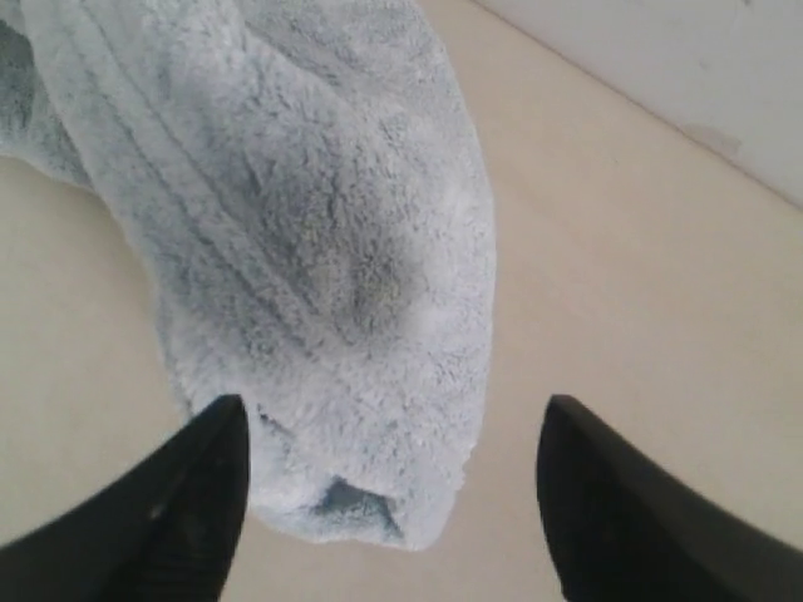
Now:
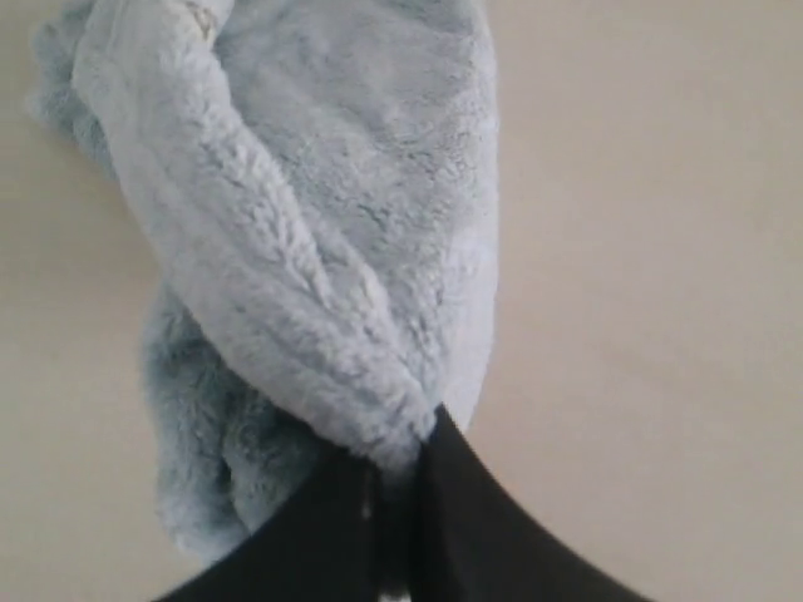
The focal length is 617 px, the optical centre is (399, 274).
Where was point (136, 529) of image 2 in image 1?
out of view
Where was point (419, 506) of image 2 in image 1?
on the gripper
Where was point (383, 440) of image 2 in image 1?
moved
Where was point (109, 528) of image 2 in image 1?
out of view
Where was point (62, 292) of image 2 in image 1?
out of view
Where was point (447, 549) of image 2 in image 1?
on the gripper
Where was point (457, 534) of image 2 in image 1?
on the gripper
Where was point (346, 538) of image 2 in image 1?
on the gripper
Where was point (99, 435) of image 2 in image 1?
out of view
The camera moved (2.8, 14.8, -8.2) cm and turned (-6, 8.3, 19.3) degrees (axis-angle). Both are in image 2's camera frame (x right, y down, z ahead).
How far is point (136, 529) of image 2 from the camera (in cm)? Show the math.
In image 1: out of view, so can't triangulate
Depth ≈ 26.4 cm
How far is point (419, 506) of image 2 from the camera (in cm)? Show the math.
In image 1: it moves with the camera, so can't triangulate
Depth ≈ 8.9 cm
